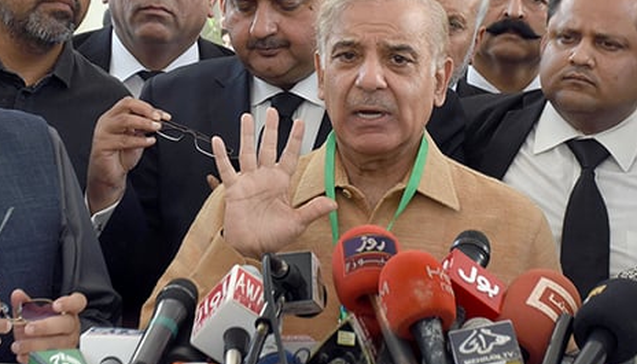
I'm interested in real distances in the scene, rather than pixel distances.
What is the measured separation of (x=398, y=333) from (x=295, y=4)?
1.71m

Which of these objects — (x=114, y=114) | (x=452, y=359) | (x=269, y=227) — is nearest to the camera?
(x=452, y=359)

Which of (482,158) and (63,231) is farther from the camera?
(482,158)

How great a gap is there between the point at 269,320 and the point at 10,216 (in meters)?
1.01

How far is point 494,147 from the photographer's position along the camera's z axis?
3.36 metres

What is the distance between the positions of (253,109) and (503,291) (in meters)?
1.53

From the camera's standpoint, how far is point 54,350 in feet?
6.94

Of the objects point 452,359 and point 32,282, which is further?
point 32,282

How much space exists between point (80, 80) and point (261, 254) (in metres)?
1.38

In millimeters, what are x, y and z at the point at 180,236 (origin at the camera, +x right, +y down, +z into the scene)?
(-359, 143, 3312)

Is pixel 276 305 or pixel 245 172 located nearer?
pixel 276 305

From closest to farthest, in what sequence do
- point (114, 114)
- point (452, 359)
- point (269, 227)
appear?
point (452, 359) < point (269, 227) < point (114, 114)

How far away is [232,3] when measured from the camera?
3432 millimetres

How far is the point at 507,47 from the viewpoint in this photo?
4461mm

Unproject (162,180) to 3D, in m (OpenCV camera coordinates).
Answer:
(-0.41, 0.00, 3.37)

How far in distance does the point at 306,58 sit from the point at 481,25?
4.19ft

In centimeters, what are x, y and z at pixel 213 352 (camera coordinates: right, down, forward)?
(-17, 28, 207)

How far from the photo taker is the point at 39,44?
141 inches

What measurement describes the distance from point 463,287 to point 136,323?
1637 millimetres

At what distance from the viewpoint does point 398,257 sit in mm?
1830

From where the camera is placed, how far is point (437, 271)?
5.94ft

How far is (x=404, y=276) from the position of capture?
5.89 feet

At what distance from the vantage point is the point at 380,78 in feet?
8.84
